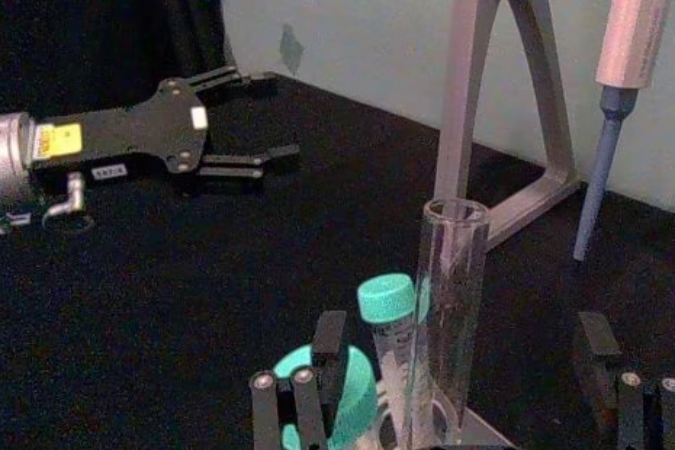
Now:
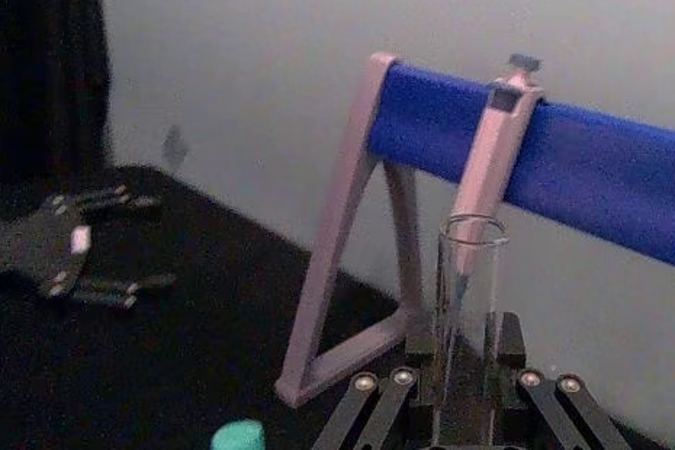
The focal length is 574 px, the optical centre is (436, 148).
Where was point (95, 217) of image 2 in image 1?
[211, 99]
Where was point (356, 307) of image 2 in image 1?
[497, 179]
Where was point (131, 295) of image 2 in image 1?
[258, 167]
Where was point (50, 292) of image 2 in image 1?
[177, 169]
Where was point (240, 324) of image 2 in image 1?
[379, 204]
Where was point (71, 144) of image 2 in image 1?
[198, 65]
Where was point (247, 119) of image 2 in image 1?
[354, 1]
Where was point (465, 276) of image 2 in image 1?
moved
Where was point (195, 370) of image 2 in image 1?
[341, 250]
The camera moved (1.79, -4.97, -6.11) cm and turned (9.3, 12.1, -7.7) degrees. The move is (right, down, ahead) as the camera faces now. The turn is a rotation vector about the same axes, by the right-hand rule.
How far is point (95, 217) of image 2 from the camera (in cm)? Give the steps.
Same point in image 1: (211, 99)
Lens distortion: small
With the camera's turn undone = (211, 99) rotated by (-9.3, -12.1, 7.7) degrees = (61, 150)
Shift in y = 150 - 217 = -67 px
Pixels from centre = 150 - 148 = 2 px
Depth = (focal length · move down - pixels from centre · move ahead) / shift = (574 · (-4.97) - 2 · (-6.11)) / (-67) = (-2852.78 - (-12.22)) / (-67) = -2840.56 / (-67) = 42.4 cm
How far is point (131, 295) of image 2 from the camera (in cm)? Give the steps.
Same point in image 1: (258, 167)
Lens distortion: small
With the camera's turn undone = (258, 167) rotated by (-9.3, -12.1, 7.7) degrees = (102, 232)
Shift in y = 232 - 295 = -63 px
Pixels from centre = 232 - 148 = 84 px
Depth = (focal length · move down - pixels from centre · move ahead) / shift = (574 · (-4.97) - 84 · (-6.11)) / (-63) = (-2852.78 - (-513.24)) / (-63) = -2339.54 / (-63) = 37.1 cm
